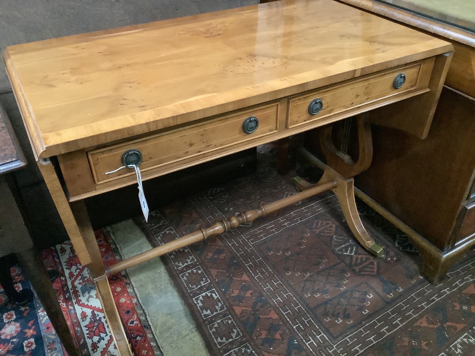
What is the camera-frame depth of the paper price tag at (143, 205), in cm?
97.0
